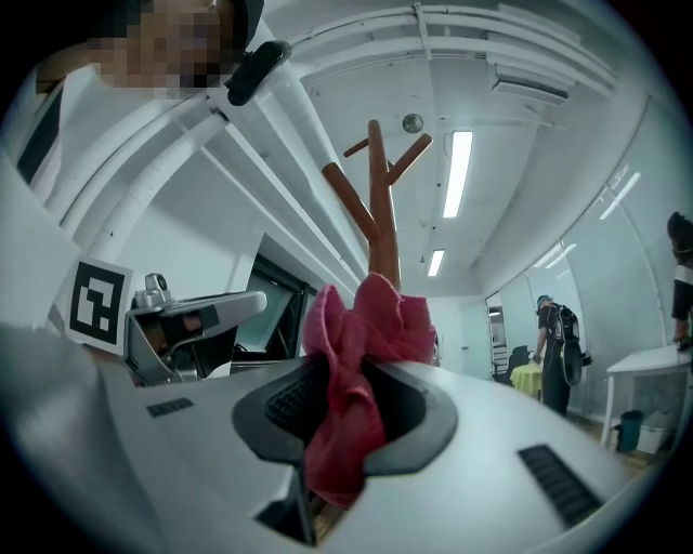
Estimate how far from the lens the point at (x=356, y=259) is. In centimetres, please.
The camera is 166.7 cm from the point at (x=356, y=259).
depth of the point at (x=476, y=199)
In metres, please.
Somewhere near 2.108 m.
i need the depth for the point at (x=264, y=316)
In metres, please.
About 1.515 m from the camera.
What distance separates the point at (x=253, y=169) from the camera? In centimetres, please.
Looks like 77.0 cm.
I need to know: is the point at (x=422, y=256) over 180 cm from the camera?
Yep
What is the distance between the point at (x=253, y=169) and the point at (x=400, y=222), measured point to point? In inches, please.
The distance is about 99.1 in.
